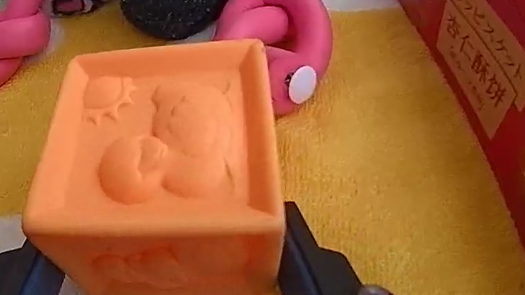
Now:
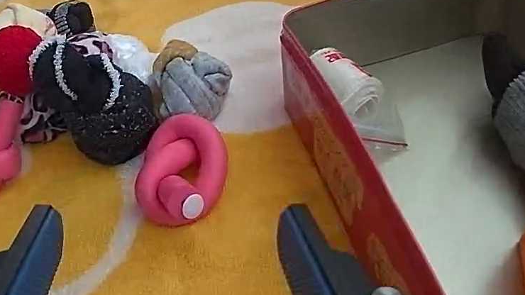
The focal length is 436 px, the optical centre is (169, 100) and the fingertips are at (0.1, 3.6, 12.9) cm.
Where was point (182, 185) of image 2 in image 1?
[284, 55]
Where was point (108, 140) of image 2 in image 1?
[169, 1]
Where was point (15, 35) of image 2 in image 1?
out of view
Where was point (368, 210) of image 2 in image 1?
out of view
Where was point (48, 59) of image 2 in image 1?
out of view
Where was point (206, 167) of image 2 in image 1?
[306, 41]
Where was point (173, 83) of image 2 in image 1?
out of view
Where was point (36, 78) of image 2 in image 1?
out of view
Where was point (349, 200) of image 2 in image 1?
[499, 98]
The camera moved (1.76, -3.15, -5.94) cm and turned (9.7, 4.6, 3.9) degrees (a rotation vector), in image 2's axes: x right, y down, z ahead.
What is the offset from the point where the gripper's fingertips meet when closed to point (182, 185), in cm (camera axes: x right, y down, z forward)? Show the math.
Same point in image 1: (284, 55)
Lens distortion: small
With the camera's turn undone = (284, 55) rotated by (-9.7, -4.6, -3.9) degrees = (246, 123)
Disparity in x = 246 − 182 = 64 px
Pixels from centre = 246 − 169 = 77 px
Depth = (focal length × move right − pixels from centre × move ahead) / disparity = (436 × 1.76 − 77 × (-5.94)) / 64 = (767.36 − (-457.38)) / 64 = 1224.74 / 64 = 19.1 cm
Right of the camera = (x − centre x) × depth / focal length = (182 − 169) × 19.1 / 436 = 0.6 cm
Down from the camera = (y − centre y) × depth / focal length = (185 − 100) × 19.1 / 436 = 3.7 cm
Offset = (right, down, depth) − fingertips = (0.6, 3.7, 19.1) − (0.1, 3.6, 12.9) = (0.5, 0.1, 6.2) cm
Is that point where the fingertips would close? no
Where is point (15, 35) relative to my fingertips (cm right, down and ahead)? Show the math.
Same point in image 1: out of view, so can't triangulate
Estimated depth ≈ 24.5 cm
Right of the camera ≈ -9.1 cm
Down from the camera ≈ -3.9 cm
Offset = (right, down, depth) − fingertips = (-9.1, -3.9, 24.5) − (0.1, 3.6, 12.9) = (-9.2, -7.5, 11.6) cm
Is that point where the fingertips would close? no
